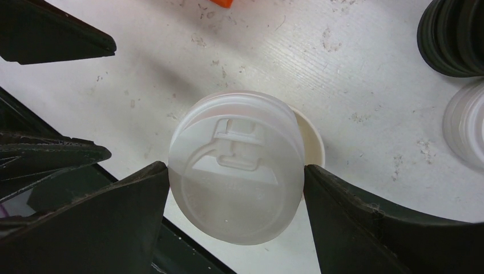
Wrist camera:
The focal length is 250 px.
**How wide does the white lid at (236, 158) measure? Answer in a sentence.**
A gripper closing on the white lid at (236, 158) needs an opening of about 7.3 cm.

